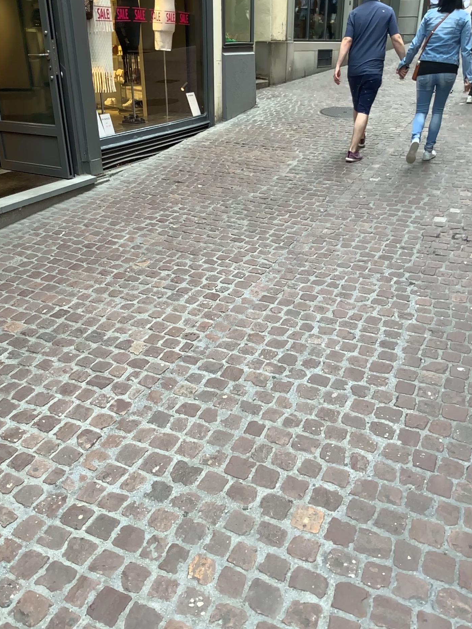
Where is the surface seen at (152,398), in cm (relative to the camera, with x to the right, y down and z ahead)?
(-38, 38, 246)

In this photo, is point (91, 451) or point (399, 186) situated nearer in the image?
point (91, 451)

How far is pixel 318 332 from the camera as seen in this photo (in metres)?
2.87

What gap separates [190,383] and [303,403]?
548 millimetres

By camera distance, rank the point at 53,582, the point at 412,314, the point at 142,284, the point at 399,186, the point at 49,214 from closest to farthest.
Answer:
the point at 53,582, the point at 412,314, the point at 142,284, the point at 49,214, the point at 399,186

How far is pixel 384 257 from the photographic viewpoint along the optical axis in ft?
12.1

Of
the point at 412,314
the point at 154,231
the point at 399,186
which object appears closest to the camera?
the point at 412,314

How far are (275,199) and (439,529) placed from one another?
3472mm

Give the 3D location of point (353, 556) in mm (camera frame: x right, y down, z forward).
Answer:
(376, 772, 1710)

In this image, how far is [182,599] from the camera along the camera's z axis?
160 cm

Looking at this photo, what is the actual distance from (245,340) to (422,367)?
0.89 meters

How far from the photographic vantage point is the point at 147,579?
1.66 metres

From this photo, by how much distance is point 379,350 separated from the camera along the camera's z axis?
2.70 metres

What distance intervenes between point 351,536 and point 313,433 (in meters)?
0.50

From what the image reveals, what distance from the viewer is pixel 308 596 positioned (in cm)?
160

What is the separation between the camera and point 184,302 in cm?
321

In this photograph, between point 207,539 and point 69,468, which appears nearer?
point 207,539

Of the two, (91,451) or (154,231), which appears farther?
(154,231)

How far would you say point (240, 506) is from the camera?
189 centimetres

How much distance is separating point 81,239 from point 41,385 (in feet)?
5.86

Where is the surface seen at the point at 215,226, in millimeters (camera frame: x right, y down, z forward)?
(-163, -695, 4233)

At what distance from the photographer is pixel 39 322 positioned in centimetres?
304

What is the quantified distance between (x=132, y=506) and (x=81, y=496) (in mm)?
201
